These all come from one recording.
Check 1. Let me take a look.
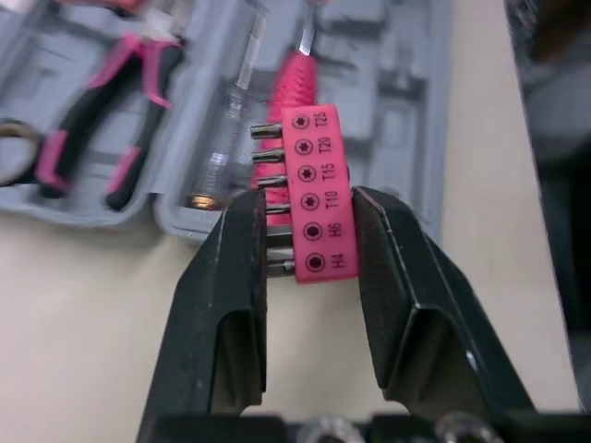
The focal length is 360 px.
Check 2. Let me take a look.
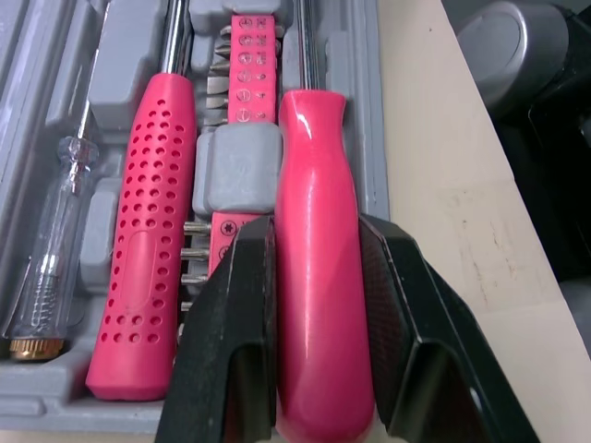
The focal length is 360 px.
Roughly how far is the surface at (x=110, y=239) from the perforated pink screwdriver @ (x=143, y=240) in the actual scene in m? 0.015 m
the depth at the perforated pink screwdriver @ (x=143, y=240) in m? 0.098 m
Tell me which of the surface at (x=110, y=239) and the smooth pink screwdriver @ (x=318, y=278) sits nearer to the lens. the smooth pink screwdriver @ (x=318, y=278)
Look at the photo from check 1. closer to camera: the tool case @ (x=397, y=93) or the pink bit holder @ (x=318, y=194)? the pink bit holder
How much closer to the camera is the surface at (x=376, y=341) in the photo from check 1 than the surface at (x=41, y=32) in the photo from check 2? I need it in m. 0.047 m
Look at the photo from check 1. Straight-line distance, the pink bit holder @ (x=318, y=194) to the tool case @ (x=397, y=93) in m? 0.127 m
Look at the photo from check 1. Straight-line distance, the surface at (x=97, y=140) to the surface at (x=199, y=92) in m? 0.060 m
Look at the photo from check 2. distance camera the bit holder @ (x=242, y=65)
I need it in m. 0.120 m
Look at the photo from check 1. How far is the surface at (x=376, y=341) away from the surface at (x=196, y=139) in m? 0.126 m
